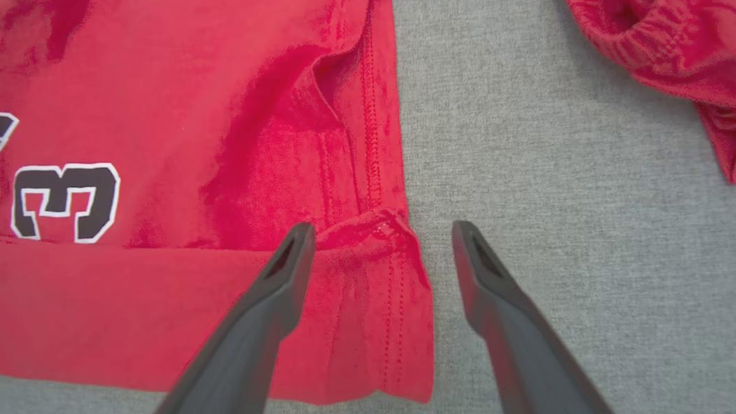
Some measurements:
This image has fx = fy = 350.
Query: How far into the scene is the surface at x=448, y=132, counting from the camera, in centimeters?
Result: 15.7 cm.
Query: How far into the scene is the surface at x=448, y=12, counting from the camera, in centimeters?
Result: 16.9 cm.
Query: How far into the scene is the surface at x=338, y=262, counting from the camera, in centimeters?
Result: 14.8 cm.
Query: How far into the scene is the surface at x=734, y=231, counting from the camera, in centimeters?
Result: 13.2 cm.
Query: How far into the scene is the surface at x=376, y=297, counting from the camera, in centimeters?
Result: 15.0 cm.
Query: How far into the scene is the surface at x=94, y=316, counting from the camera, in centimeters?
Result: 15.6 cm.
